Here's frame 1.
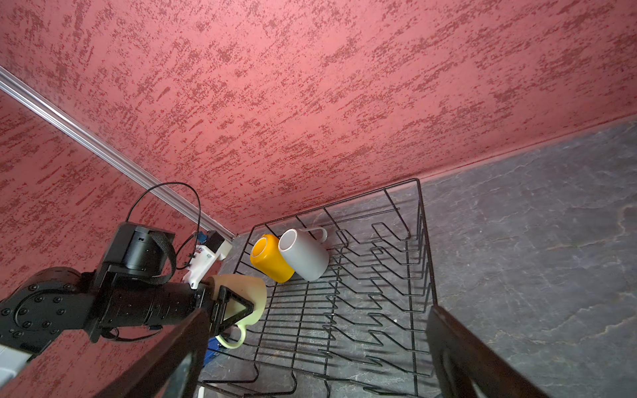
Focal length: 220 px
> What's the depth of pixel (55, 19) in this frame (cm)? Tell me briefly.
Approximately 44cm.
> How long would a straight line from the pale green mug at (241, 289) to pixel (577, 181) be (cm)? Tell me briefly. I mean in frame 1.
I get 58cm.
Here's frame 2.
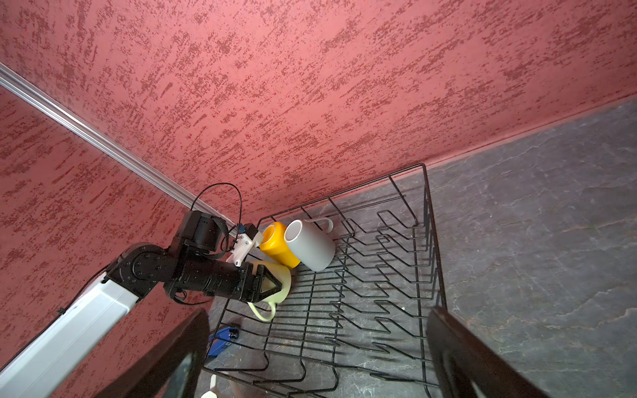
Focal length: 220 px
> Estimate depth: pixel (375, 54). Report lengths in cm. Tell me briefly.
That's 38cm.
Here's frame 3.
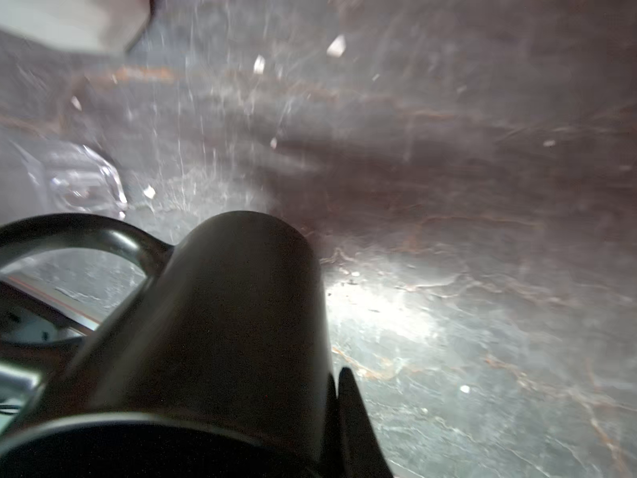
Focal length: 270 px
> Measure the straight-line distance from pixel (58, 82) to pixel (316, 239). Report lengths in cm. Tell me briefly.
Close to 21cm.
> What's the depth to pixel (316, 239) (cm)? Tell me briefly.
18cm from the camera.
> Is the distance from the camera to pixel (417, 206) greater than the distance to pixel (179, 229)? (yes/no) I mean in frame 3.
No
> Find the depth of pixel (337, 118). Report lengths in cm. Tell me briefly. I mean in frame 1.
Estimated at 47cm.
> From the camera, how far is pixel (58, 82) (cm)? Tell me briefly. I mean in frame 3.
Maybe 19cm.
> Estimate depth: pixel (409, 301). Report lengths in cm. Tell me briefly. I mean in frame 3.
That's 17cm.
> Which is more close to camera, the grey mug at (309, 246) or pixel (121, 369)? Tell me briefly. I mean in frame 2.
That's the grey mug at (309, 246).
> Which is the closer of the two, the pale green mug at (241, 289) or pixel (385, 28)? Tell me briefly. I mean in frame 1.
That's pixel (385, 28).
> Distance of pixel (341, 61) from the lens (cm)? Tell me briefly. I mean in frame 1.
39cm.
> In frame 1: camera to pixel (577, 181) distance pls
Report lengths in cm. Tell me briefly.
About 35cm.
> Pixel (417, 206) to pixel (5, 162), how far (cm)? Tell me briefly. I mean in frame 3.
Close to 32cm.
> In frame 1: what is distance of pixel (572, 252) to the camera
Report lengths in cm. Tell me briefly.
Approximately 30cm.
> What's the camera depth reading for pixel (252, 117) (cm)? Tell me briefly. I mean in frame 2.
Around 52cm.
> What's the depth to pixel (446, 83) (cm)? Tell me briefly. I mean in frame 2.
The camera is 40cm from pixel (446, 83).
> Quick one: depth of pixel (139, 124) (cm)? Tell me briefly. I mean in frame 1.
I'd estimate 60cm.
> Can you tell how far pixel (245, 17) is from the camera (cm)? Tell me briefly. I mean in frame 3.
Pixel (245, 17) sits about 16cm away.
